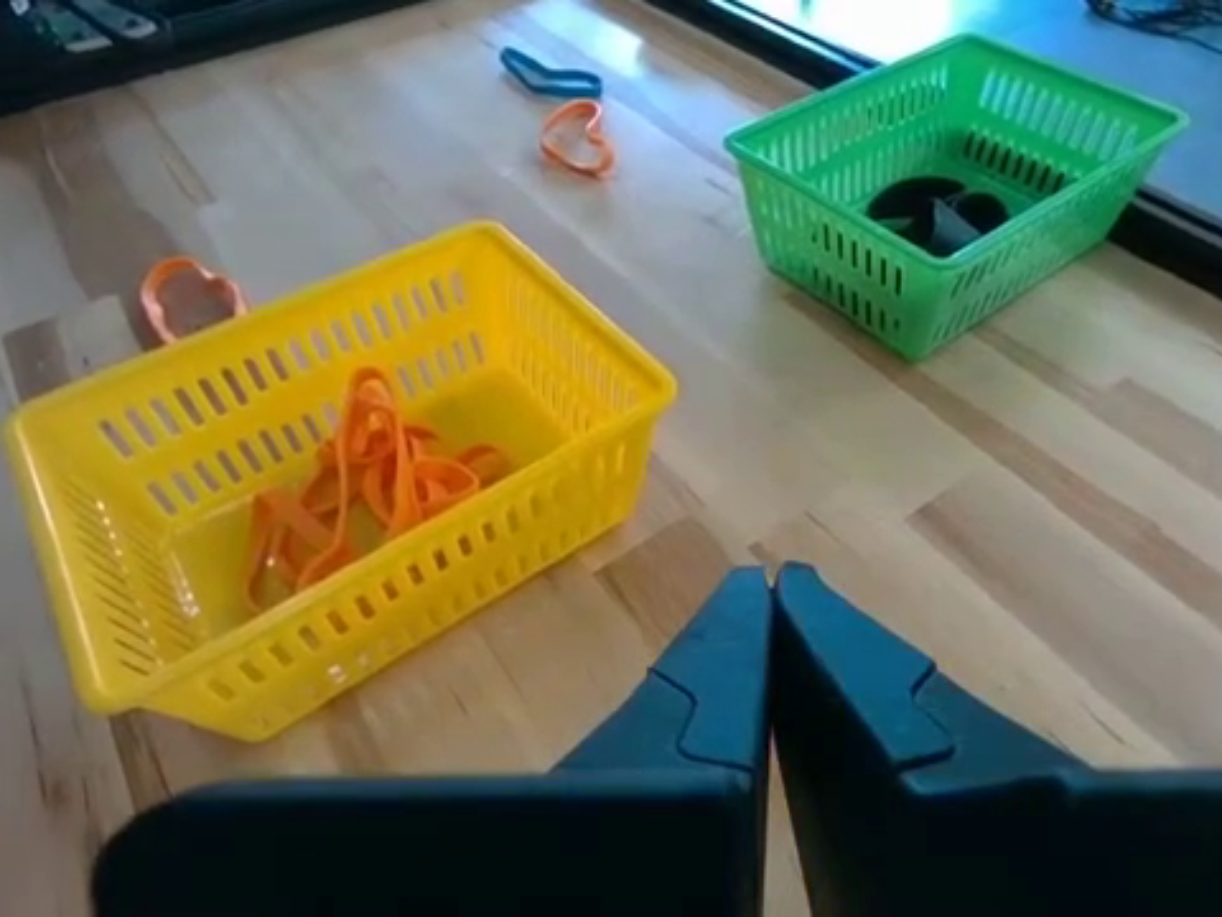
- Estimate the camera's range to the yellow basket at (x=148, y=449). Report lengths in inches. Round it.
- Its depth is about 10 inches.
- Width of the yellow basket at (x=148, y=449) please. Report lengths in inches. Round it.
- I'd put it at 6 inches.
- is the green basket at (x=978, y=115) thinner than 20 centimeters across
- Yes.
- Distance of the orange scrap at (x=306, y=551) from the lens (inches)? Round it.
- The camera is 10 inches from the orange scrap at (x=306, y=551).
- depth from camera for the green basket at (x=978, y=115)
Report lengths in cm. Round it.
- Looks like 38 centimeters.
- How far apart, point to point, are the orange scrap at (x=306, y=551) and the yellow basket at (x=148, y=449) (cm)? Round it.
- Around 6 centimeters, point to point.
